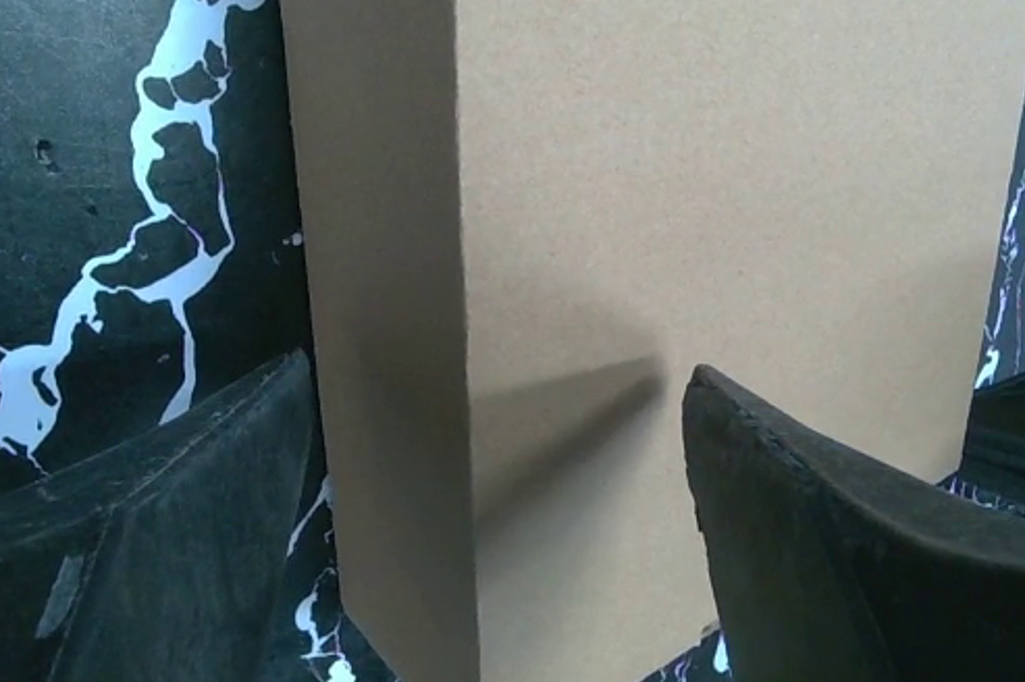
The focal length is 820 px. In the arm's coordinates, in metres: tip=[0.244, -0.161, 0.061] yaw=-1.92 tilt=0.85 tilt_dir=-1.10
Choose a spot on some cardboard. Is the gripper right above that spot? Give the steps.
Cardboard: at (658, 55)
Spot straight below the gripper: (492, 381)
Offset right in the picture: about 0.021 m
Offset up in the picture: about 0.058 m
Picture right, in the arm's axes = (cos(yaw), sin(yaw)) = (cos(-1.92), sin(-1.92)) = (-0.342, -0.940)
Picture up, in the arm's axes = (-sin(yaw), cos(yaw)) = (0.940, -0.342)
Move = offset right * picture right + offset up * picture up = 0.021 * (-0.342, -0.940) + 0.058 * (0.940, -0.342) = (0.047, -0.040) m
Target = tip + move = (0.244, -0.161) + (0.047, -0.040) = (0.291, -0.201) m
Length of the move = sqrt(0.047^2 + (-0.040)^2) = 0.062 m
Lined up (within 0.02 m)? 0.062 >= 0.02, so no
